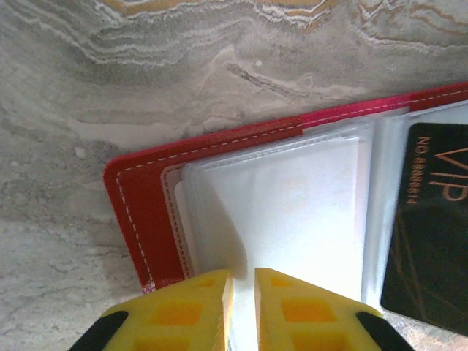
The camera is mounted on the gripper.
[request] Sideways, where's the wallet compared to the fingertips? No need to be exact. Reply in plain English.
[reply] For the fingers to line up with the wallet, the hand should shift 2 centimeters to the right.
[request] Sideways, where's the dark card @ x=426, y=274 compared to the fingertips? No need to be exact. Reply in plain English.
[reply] For the fingers to line up with the dark card, the hand should shift 7 centimeters to the right.
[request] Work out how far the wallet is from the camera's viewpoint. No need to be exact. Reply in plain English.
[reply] Seen from the camera, the wallet lies at a depth of 10 centimeters.
